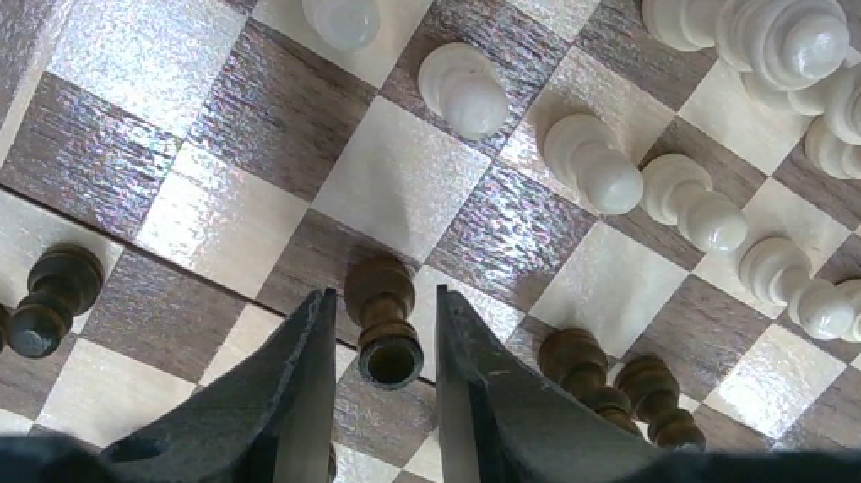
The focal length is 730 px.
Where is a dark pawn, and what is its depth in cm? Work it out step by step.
Location: (66, 277)
Opposite edges: (30, 290), (79, 315)
Apparent span = √((79 - 30)² + (315 - 290)²) = 55 px
True span ≈ 1.1 cm
Depth = focal length × true span / apparent span = 730 × 1.1 / 55 = 14.6 cm
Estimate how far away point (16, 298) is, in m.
0.167
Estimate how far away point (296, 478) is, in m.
0.083
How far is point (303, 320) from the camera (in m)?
0.123
